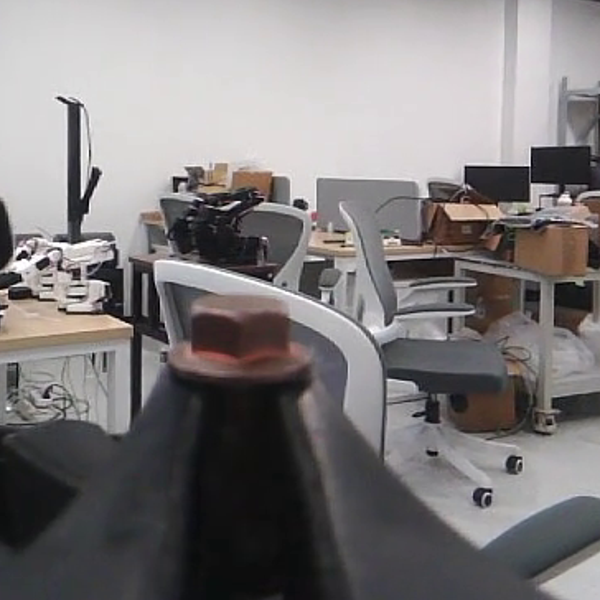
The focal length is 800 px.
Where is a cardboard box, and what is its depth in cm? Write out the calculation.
Location: (553, 251)
Opposite edges: (551, 226), (551, 276)
Apparent size = 276 - 226 = 50 px
True size ~ 20.9 cm
Depth = focal length * true size / apparent size = 800 * 20.9 / 50 = 334.4 cm
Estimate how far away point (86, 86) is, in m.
4.99
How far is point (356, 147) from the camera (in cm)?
599.3
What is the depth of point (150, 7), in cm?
519.4
